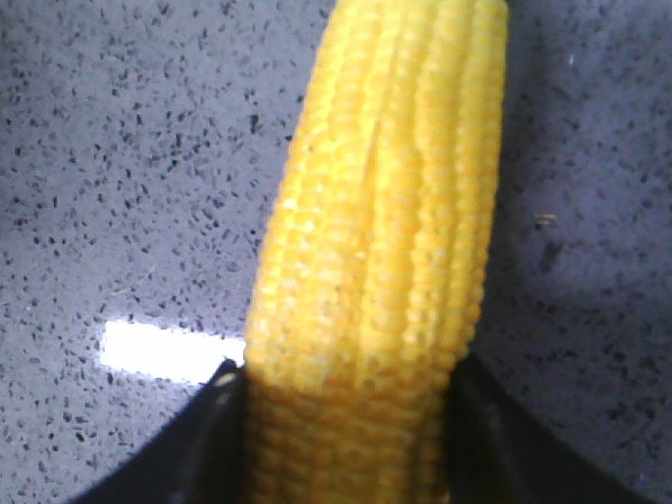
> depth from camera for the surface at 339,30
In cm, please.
11.1 cm.
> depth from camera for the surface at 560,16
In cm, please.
13.9 cm.
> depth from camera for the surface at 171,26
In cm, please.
16.3 cm.
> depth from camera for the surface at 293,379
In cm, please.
9.6 cm.
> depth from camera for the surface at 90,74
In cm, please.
16.8 cm.
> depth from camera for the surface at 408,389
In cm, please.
9.5 cm.
